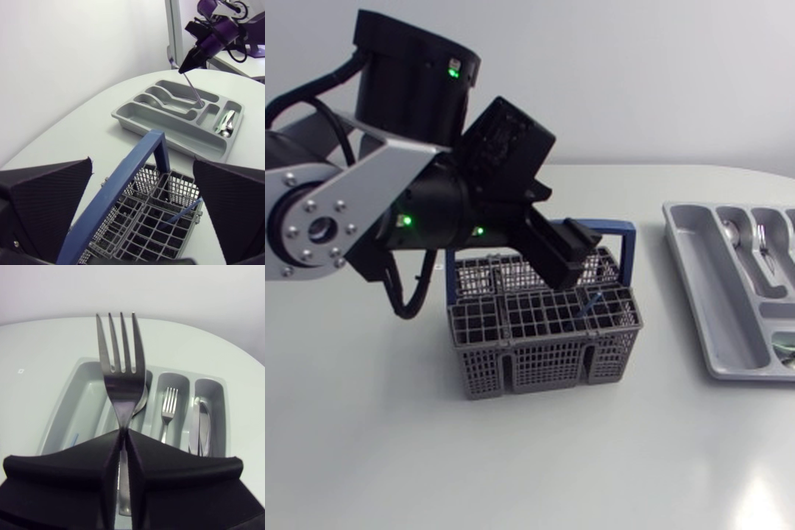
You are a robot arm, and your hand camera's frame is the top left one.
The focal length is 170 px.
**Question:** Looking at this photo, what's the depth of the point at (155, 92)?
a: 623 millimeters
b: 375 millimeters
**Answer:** a

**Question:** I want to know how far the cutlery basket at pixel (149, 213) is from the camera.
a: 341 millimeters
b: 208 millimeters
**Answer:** b

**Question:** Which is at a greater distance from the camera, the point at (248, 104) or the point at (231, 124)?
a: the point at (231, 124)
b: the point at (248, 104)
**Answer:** b

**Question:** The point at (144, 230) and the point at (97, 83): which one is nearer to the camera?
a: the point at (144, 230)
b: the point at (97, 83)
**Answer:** a

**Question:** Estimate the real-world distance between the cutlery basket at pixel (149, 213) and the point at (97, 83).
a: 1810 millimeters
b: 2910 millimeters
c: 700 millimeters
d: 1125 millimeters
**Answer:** c

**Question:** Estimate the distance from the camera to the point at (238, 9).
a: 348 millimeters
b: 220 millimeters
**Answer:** b

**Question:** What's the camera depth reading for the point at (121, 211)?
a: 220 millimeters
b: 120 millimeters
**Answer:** a

